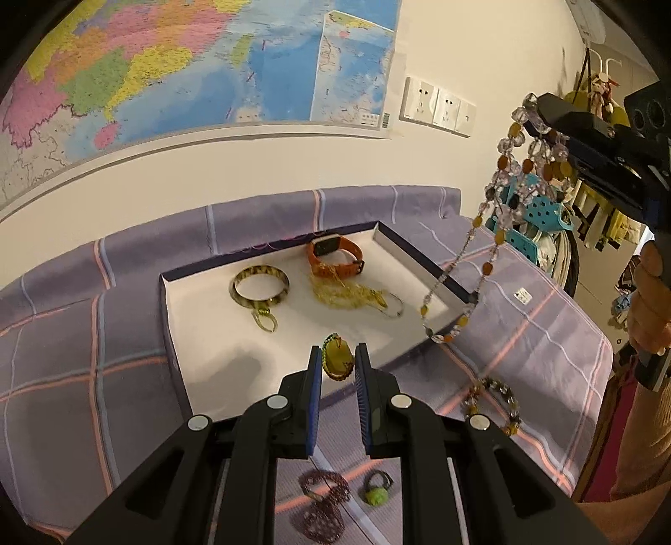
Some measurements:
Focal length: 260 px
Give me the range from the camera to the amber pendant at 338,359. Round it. about 12 centimetres
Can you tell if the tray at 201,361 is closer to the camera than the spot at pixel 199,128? yes
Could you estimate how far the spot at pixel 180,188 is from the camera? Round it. about 28 centimetres
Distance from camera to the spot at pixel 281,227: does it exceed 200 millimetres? yes
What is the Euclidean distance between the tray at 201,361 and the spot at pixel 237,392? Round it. about 4 centimetres
